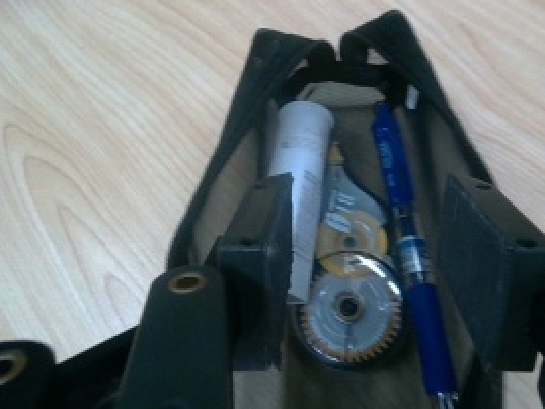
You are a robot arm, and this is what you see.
What's the distance from my viewpoint to the white paper-wrapped roll near (x=300, y=165), in cm? Return JSON. -> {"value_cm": 18.6}
Which is closer to the camera if you compare the blue pen near (x=406, y=243) and the spot at pixel (x=250, y=316)? Return JSON. -> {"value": "spot at pixel (x=250, y=316)"}
Distance of the spot at pixel (x=377, y=347) from the lens, in cm? Return JSON. -> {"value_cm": 16.6}
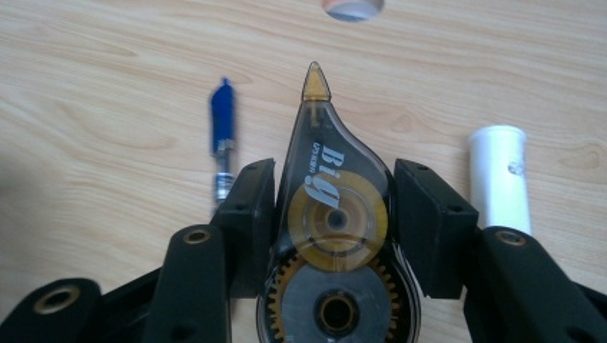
What's the distance from my viewpoint to the spot at pixel (x=350, y=123), in cm? Return JSON. -> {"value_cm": 19.1}
Which is closer to the camera if you compare the spot at pixel (x=212, y=167) and the spot at pixel (x=554, y=20)? Return JSON. -> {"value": "spot at pixel (x=212, y=167)"}
Distance of the tape dispenser near (x=332, y=215) from the lens, in cm? Return JSON. -> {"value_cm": 8.6}
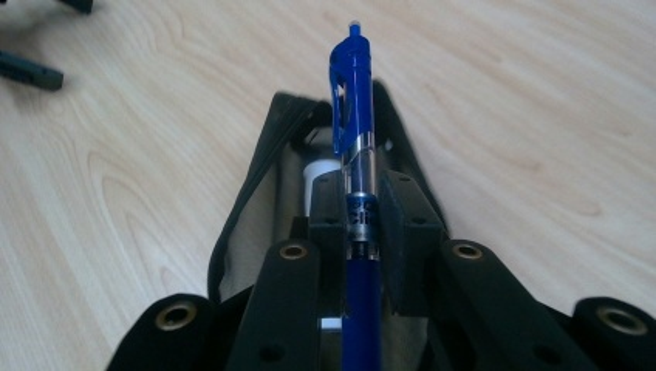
What's the distance from my viewpoint to the blue pen near (x=355, y=146), in cm? Return JSON. -> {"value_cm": 9.9}
Which is closer to the camera if you compare the spot at pixel (x=641, y=218) and the spot at pixel (x=413, y=189)? Return JSON. -> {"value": "spot at pixel (x=413, y=189)"}
Distance of the spot at pixel (x=613, y=279) from the lens, in cm? Return JSON. -> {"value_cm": 18.7}
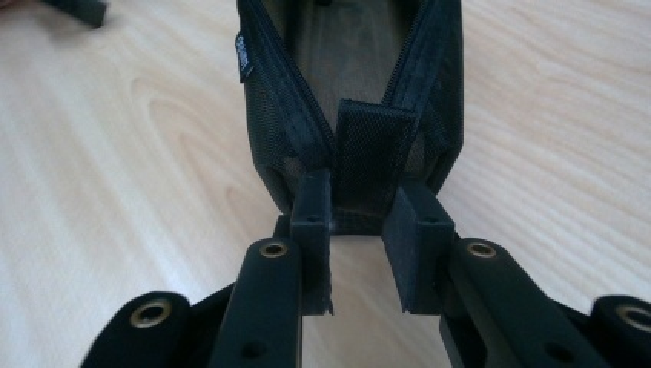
What's the distance from my viewpoint to the spot at pixel (x=43, y=83), in cm? Return JSON. -> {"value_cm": 22.6}
Which is closer to the camera if you compare the spot at pixel (x=118, y=22) and the spot at pixel (x=123, y=95)? Return JSON. -> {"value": "spot at pixel (x=123, y=95)"}
Distance of the spot at pixel (x=240, y=160) from the lens, in cm? Return JSON. -> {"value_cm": 17.8}
